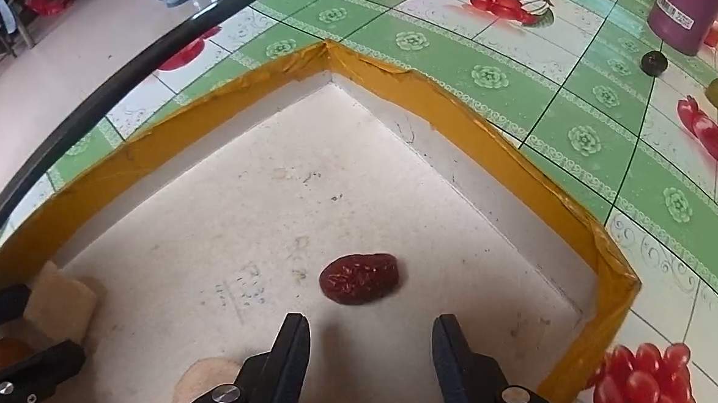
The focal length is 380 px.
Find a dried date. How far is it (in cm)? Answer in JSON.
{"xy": [360, 278], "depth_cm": 13.7}
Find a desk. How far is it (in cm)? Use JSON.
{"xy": [492, 76], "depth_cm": 20.4}
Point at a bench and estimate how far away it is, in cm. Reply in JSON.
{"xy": [523, 76], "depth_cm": 20.4}
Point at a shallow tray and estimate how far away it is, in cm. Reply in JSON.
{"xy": [609, 284], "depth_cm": 10.6}
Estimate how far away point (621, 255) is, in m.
0.103
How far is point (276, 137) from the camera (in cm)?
18.7
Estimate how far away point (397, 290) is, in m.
0.148
